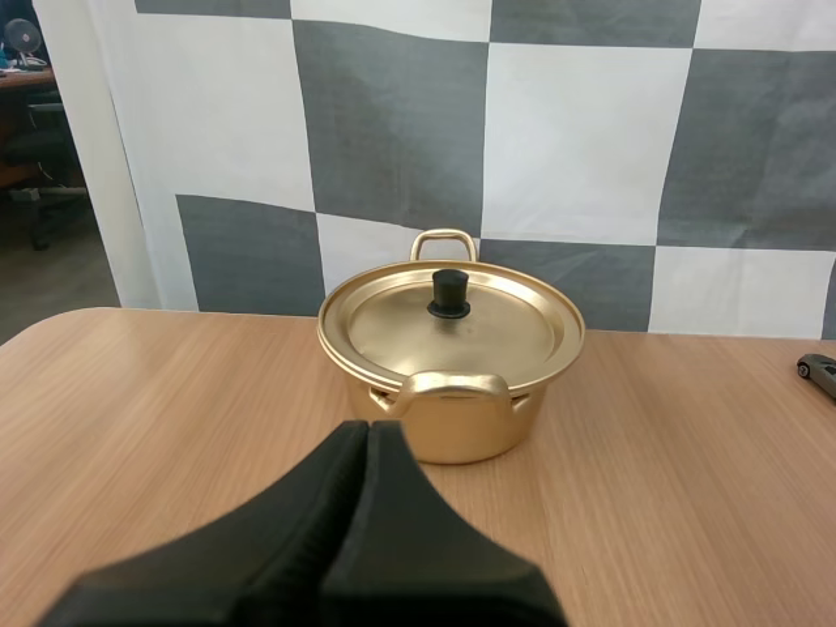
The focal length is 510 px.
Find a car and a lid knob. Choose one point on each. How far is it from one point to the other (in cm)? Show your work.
Car: at (814, 366), depth ≈ 38.8 cm
Lid knob: at (448, 303), depth ≈ 32.3 cm
Offset across the image ≈ 28.9 cm
Depth offset = 38.8 − 32.3 = 6.5 cm
Total distance = √(offset across the image² + depth offset²) = √(28.9² + 6.5²) = 29.6 cm
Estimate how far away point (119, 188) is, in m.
0.502
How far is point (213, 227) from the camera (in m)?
0.517
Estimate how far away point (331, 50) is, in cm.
40.2
